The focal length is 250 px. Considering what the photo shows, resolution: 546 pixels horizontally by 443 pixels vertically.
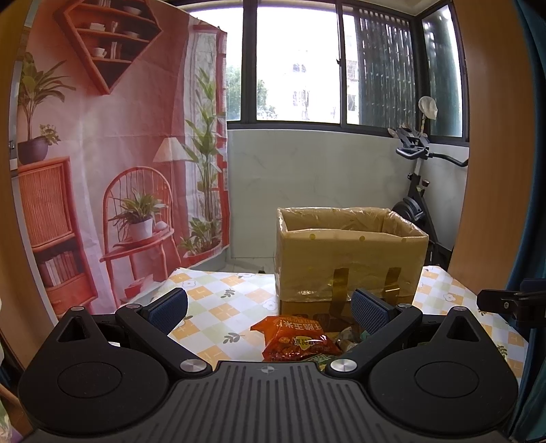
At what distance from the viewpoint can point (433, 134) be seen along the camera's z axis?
168.5 cm

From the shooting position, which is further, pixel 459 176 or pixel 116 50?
pixel 459 176

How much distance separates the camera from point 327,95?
5.771 ft

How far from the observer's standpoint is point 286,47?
64.03 inches

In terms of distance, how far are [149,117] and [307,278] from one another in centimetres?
100.3

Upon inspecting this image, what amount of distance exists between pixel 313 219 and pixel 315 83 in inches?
63.25

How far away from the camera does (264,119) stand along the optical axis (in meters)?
1.819

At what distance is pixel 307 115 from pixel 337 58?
1.886 feet

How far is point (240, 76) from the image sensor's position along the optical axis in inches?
66.92

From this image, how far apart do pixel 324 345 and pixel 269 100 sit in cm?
184.1

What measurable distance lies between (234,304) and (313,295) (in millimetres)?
223

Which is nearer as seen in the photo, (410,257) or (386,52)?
(410,257)

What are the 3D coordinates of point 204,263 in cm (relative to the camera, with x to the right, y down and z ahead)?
(-40.0, 20.3, 155.2)

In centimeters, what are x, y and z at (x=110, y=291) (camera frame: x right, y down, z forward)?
(-67.6, 26.1, 91.6)

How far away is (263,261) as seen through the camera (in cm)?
191.7

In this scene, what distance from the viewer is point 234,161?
177.2 cm

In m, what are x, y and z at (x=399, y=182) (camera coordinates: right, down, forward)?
(1.029, -0.379, 1.809)

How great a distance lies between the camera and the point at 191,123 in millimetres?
1230

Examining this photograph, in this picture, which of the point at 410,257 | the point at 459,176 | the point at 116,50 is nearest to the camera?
the point at 410,257

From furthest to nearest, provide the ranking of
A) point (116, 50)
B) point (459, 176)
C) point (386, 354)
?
1. point (459, 176)
2. point (116, 50)
3. point (386, 354)

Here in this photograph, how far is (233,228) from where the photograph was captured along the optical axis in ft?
6.258

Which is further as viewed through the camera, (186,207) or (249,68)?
(249,68)

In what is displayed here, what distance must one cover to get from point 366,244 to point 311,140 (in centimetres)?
147.4
